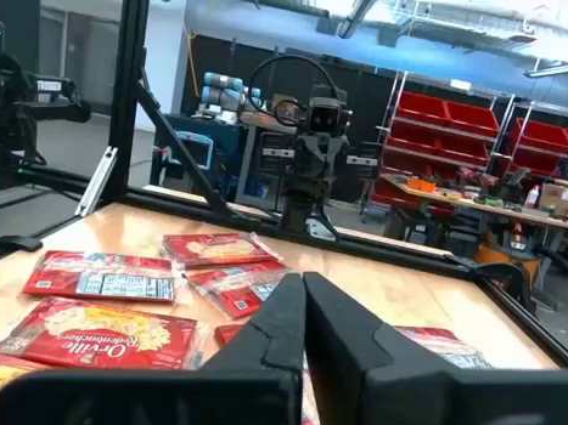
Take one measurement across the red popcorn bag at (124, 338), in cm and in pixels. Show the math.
Physical size ≈ 16.9 cm
Opposite edges: (16, 326), (202, 348)
Size in pixels = sqrt((202 - 16)^2 + (348 - 326)^2) = 187 px
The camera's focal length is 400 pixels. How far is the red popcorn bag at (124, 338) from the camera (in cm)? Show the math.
Depth = focal length * physical size / size in pixels = 400 * 16.9 / 187 = 36.1 cm
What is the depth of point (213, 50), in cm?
475.4
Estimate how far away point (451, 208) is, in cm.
311.6
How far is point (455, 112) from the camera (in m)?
4.09
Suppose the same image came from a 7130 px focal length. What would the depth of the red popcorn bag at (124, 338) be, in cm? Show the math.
Depth = focal length * physical size / size in pixels = 7130 * 16.9 / 187 = 644.4 cm
